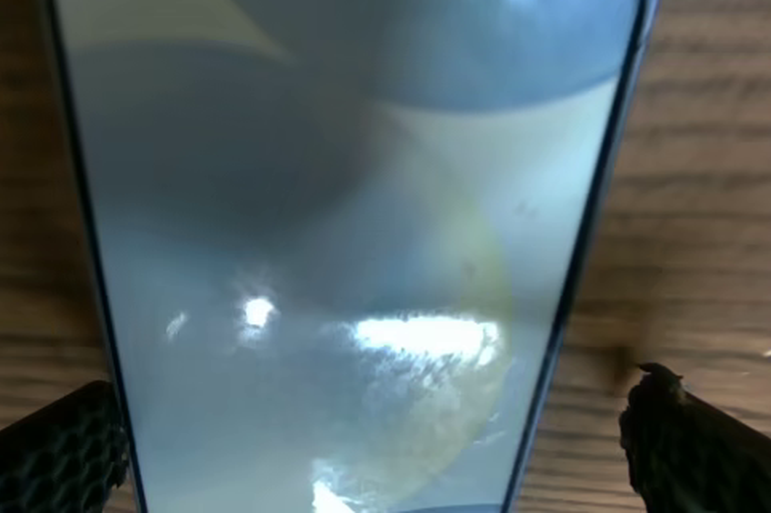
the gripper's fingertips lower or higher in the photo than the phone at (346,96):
Lower.
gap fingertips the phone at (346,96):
5.7cm.
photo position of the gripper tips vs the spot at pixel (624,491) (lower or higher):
Higher.
